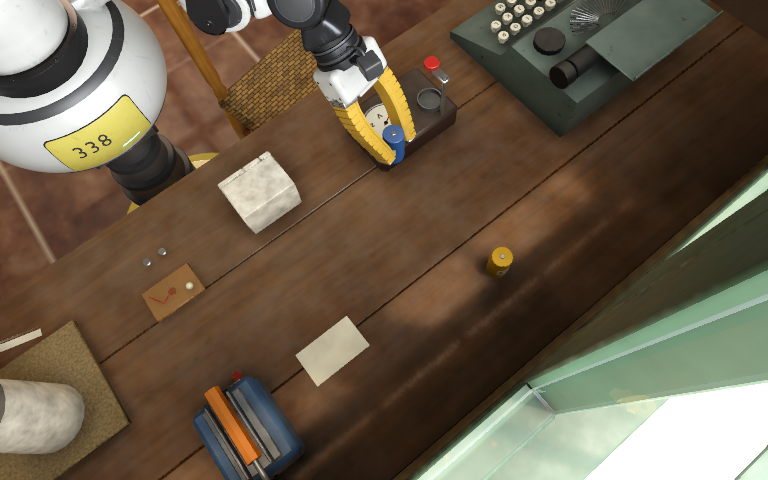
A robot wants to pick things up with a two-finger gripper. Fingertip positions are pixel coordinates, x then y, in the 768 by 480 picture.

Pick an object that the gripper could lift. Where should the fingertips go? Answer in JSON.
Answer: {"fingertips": [[483, 255], [514, 271]]}

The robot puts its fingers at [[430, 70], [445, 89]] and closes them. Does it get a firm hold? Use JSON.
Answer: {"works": false, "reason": "too_narrow"}

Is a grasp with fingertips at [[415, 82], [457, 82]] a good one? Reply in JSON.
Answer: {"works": true}

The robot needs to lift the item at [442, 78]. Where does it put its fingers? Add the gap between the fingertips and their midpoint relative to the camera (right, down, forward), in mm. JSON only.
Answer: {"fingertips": [[428, 87], [446, 71]], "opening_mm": 44, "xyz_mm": [86, -257, 812]}

